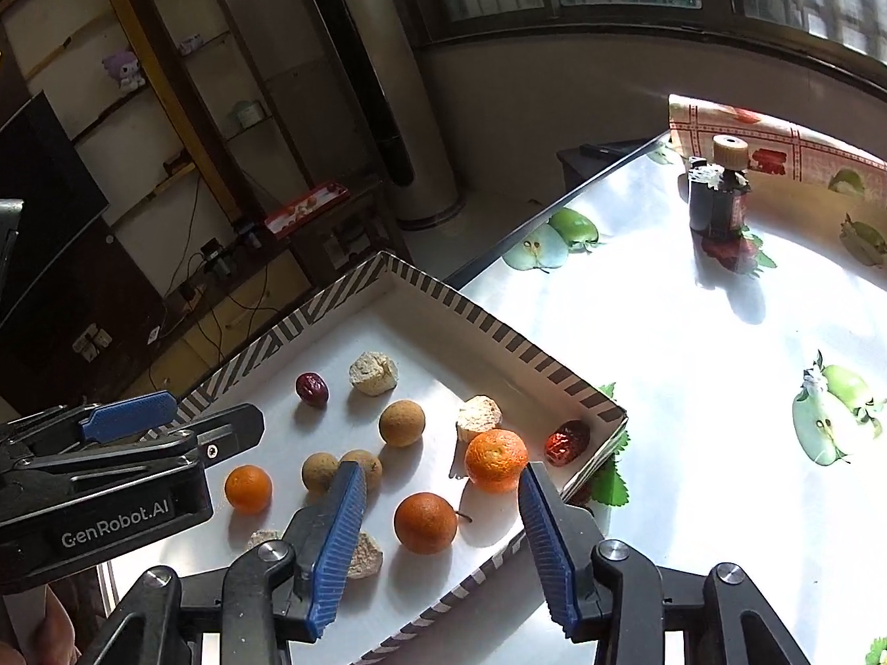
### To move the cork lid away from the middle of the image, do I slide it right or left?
right

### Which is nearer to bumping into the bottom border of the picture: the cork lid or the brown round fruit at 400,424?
the brown round fruit

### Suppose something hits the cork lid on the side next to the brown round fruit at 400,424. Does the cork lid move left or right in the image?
right

